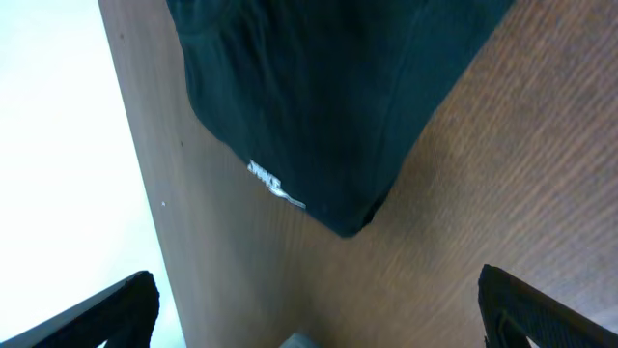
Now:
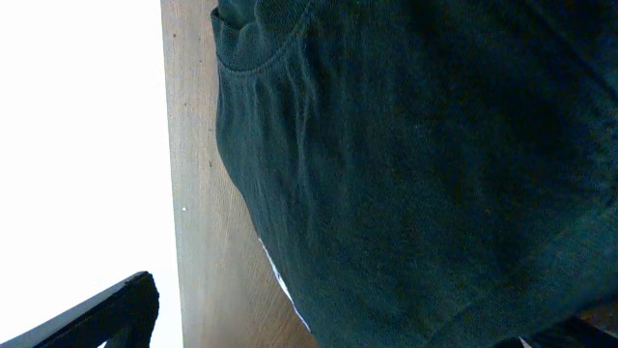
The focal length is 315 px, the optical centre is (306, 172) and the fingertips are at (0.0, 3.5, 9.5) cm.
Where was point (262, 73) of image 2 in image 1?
[222, 24]
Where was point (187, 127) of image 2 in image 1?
[151, 119]
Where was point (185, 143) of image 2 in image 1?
[152, 136]
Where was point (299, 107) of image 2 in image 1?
[256, 35]
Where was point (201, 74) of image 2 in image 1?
[157, 66]
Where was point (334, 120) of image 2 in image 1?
[282, 30]
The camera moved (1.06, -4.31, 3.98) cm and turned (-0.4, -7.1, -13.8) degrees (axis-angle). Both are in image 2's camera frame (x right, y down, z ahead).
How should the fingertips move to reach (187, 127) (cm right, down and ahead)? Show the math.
Same point in image 1: (151, 119)
Lens distortion: small
Corrected for the turn = (151, 119) rotated by (0.4, 7.1, 13.8) degrees = (213, 90)
Disparity in y = 90 − 127 = -37 px
Pixels from centre = 90 − 172 = -82 px
Depth = (focal length × move down − pixels from centre × move ahead) / disparity = (315 × (-4.31) − (-82) × 3.98) / (-37) = (-1357.65 − (-326.36)) / (-37) = -1031.29 / (-37) = 27.9 cm
Right of the camera = (x − centre x) × depth / focal length = (187 − 306) × 27.9 / 315 = -10.5 cm
Down from the camera = (y − centre y) × depth / focal length = (127 − 172) × 27.9 / 315 = -4.0 cm
From the fingertips = (right, down, depth) − fingertips = (-10.5, -4.0, 27.9) − (0.0, 3.5, 9.5) = (-10.5, -7.5, 18.4) cm
Is that point where the fingertips would close? no
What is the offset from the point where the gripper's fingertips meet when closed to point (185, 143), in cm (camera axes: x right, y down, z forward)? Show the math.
Same point in image 1: (152, 136)
Lens distortion: small
Corrected for the turn = (152, 136) rotated by (0.4, 7.1, 13.8) degrees = (210, 106)
Disparity in y = 106 − 143 = -37 px
Pixels from centre = 106 − 172 = -66 px
Depth = (focal length × move down − pixels from centre × move ahead) / disparity = (315 × (-4.31) − (-66) × 3.98) / (-37) = (-1357.65 − (-262.68)) / (-37) = -1094.97 / (-37) = 29.6 cm
Right of the camera = (x − centre x) × depth / focal length = (185 − 306) × 29.6 / 315 = -11.4 cm
Down from the camera = (y − centre y) × depth / focal length = (143 − 172) × 29.6 / 315 = -2.7 cm
From the fingertips = (right, down, depth) − fingertips = (-11.4, -2.7, 29.6) − (0.0, 3.5, 9.5) = (-11.4, -6.2, 20.1) cm
Is that point where the fingertips would close? no
